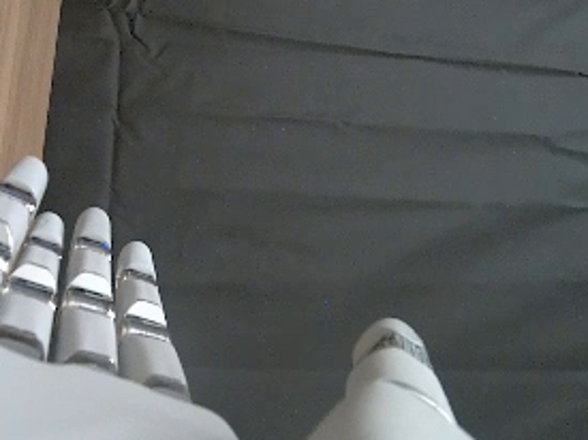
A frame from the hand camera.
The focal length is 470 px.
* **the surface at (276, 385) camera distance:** 0.60 m
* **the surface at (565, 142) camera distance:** 0.77 m
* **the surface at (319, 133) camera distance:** 0.64 m
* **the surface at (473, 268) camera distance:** 0.71 m
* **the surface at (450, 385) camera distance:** 0.69 m
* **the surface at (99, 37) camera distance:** 0.55 m
